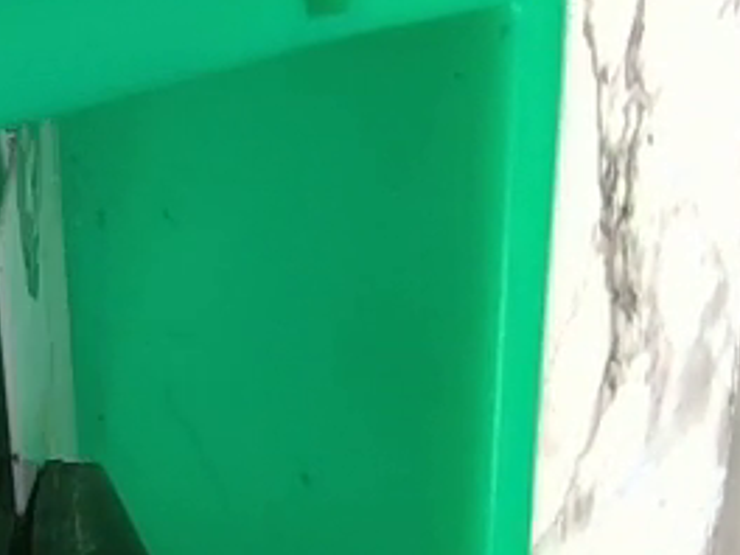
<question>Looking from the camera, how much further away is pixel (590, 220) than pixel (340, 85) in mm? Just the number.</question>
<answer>175</answer>
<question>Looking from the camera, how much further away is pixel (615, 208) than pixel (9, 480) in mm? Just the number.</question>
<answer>193</answer>
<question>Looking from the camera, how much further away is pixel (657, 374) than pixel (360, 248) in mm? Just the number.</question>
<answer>217</answer>
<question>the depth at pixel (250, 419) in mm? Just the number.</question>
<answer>157</answer>
